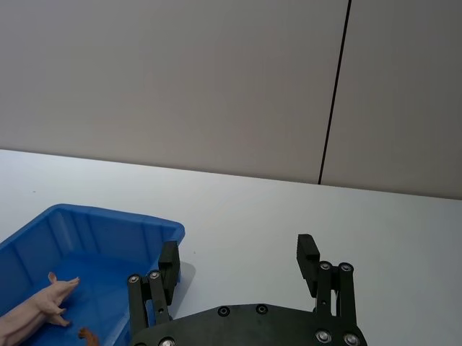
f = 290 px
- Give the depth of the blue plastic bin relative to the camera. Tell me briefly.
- Looks like 36.3 centimeters.
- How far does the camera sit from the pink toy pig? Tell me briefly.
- Around 26.3 centimeters.
